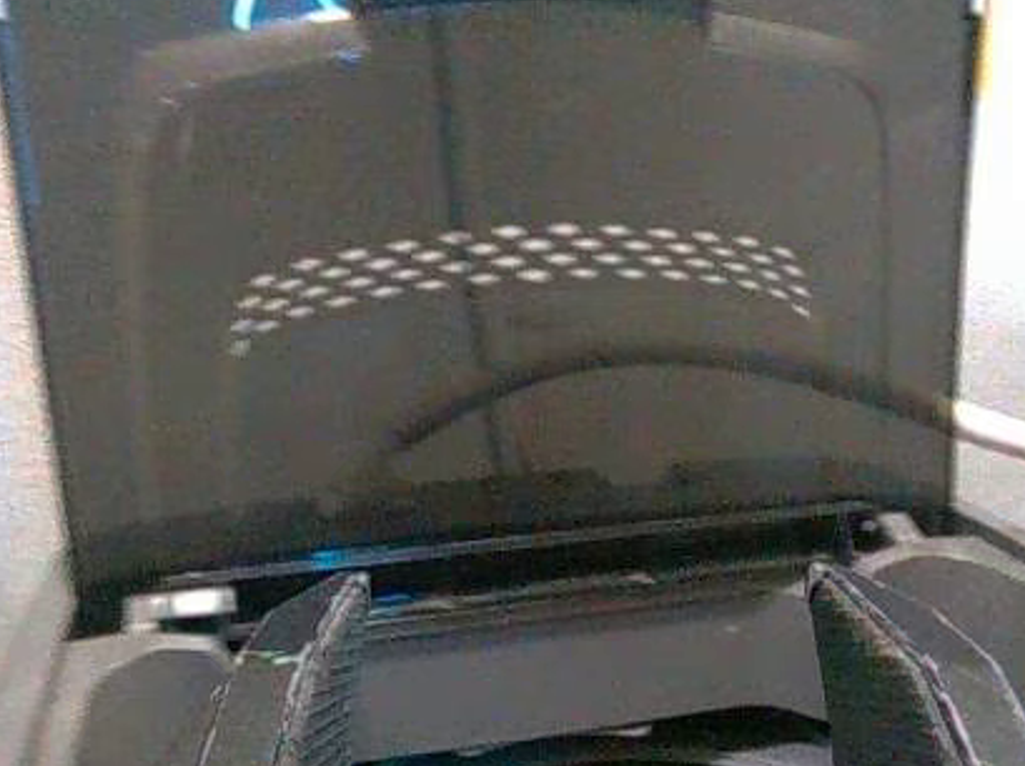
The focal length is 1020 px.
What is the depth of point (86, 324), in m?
0.404
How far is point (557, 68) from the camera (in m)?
0.420
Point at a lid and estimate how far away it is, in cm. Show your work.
Location: (464, 211)
Edge pixels: (30, 255), (965, 162)
Size in the image = sqrt((965 - 30)^2 + (255 - 162)^2) = 940 px
True size ≈ 41.1 cm
Depth = focal length * true size / size in the image = 1020 * 41.1 / 940 = 44.6 cm
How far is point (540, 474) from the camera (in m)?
0.472
